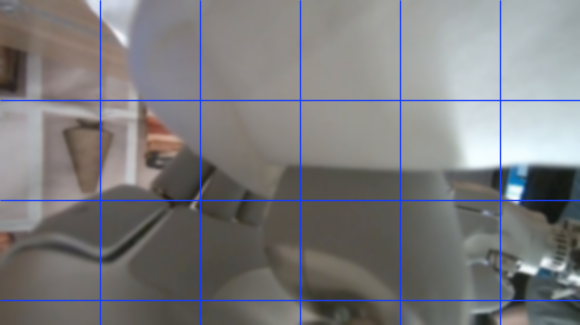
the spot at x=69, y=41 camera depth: 284 millimeters
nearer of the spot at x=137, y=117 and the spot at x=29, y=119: the spot at x=29, y=119
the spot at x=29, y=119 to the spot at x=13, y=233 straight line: 192 millimeters
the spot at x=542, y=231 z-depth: 264 millimeters
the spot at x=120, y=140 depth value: 480 millimeters
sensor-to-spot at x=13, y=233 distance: 392 millimeters
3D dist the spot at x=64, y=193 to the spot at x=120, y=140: 135 millimeters
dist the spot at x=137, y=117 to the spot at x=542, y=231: 656 millimeters
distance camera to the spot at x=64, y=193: 430 millimeters
